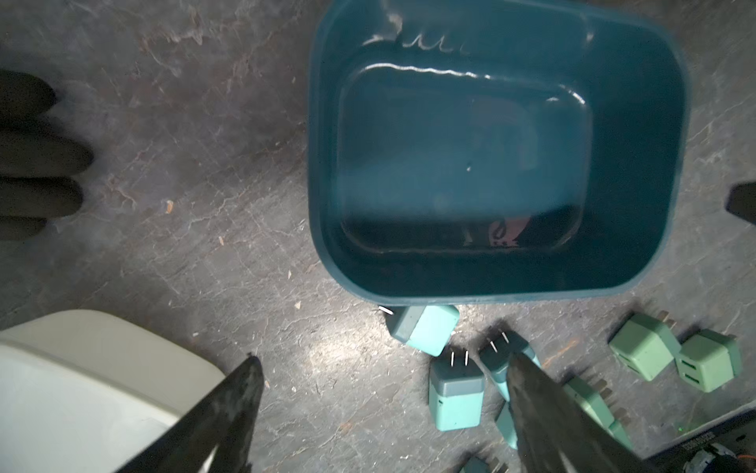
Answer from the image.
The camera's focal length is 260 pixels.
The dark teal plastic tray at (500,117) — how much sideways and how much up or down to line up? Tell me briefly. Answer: Jog 9.7 centimeters to the right and 6.8 centimeters up.
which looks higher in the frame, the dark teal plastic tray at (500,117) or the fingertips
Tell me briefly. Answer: In the frame, the dark teal plastic tray at (500,117) appears higher than the fingertips.
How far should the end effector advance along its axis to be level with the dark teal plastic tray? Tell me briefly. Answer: I'd say 17.0 centimeters.
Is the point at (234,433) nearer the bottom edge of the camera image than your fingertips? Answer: Yes.
